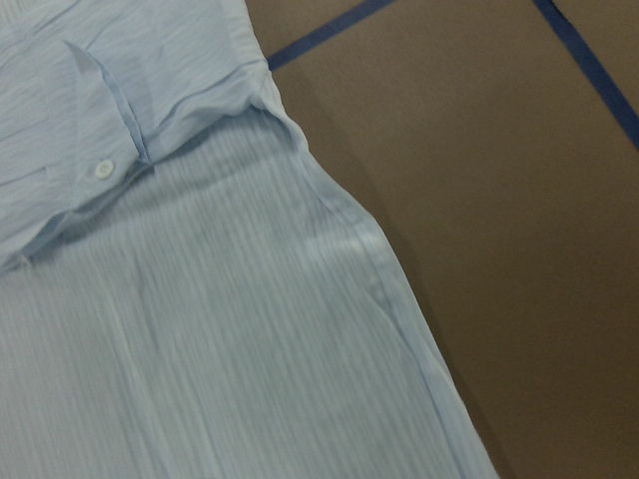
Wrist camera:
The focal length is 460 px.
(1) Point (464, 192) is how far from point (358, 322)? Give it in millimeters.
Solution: ~88 mm
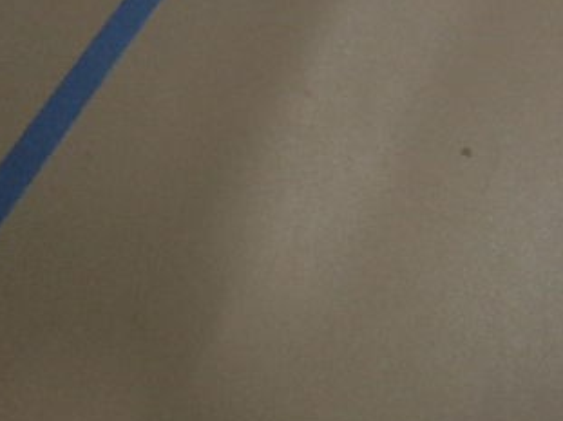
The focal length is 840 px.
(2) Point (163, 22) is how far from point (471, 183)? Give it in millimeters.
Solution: ~117 mm
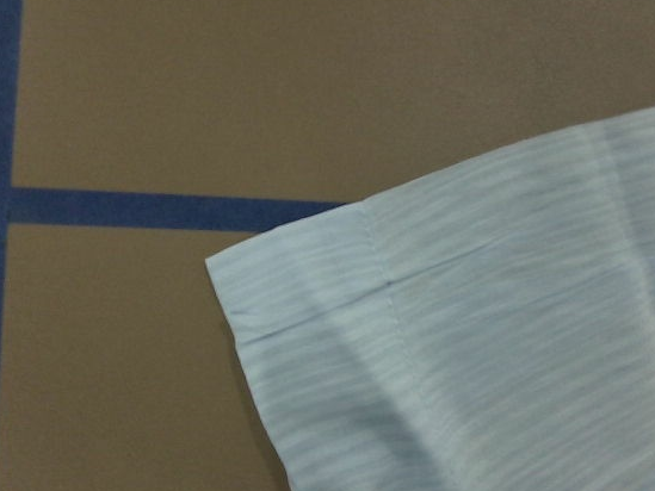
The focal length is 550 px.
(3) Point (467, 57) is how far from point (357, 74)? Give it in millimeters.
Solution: ~37 mm
